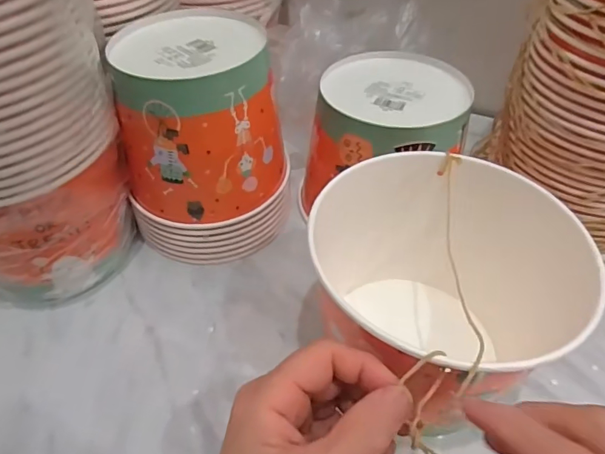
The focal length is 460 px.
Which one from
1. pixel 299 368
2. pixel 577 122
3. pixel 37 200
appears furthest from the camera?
pixel 577 122

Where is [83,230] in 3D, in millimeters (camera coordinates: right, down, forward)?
(-179, 2, 360)

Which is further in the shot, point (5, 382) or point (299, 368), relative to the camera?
point (5, 382)

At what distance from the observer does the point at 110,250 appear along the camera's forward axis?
1.318 ft

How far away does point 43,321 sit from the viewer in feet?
1.29

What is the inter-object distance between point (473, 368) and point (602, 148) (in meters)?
0.27

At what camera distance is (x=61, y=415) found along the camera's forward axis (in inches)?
13.35

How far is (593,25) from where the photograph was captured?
0.35m

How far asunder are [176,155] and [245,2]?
0.25 meters

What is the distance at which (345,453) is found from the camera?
0.21 m

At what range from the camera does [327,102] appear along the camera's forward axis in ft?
1.28

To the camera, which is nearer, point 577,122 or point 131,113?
point 131,113

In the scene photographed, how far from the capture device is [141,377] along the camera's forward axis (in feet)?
1.17

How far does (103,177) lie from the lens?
357 mm

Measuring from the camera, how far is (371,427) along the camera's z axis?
8.43 inches

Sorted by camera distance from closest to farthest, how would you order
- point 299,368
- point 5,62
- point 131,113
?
point 299,368, point 5,62, point 131,113

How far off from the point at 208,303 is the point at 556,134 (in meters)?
0.34

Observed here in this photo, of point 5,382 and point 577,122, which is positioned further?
point 577,122

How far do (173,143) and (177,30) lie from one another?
4.51 inches

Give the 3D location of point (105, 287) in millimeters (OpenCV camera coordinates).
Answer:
(-184, 56, 415)

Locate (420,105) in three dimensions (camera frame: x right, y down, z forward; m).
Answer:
(0.100, -0.105, 0.403)

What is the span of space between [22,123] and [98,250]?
0.14 meters

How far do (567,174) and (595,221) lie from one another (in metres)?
0.06
